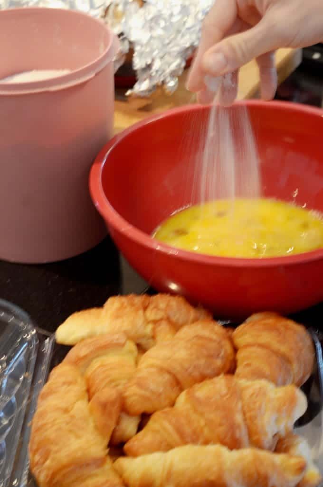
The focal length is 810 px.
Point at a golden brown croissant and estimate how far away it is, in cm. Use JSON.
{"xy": [222, 416], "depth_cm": 56.1}
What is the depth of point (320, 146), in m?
0.779
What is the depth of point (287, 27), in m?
0.656
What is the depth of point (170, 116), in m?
0.781
